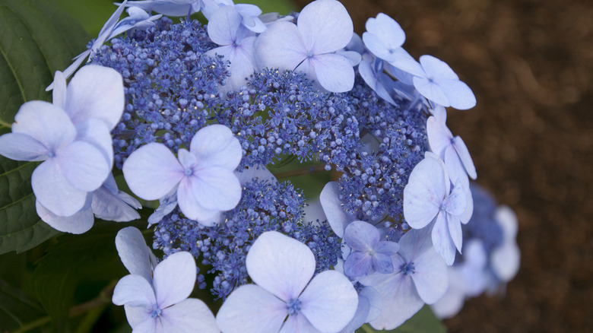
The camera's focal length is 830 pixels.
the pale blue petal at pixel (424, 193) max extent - 2.0 centimeters
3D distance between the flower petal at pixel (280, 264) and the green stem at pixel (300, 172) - 5.8 centimeters
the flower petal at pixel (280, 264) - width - 1.7 centimeters
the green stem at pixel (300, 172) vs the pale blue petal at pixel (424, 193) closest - the pale blue petal
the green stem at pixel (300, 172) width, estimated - 0.2 centimeters
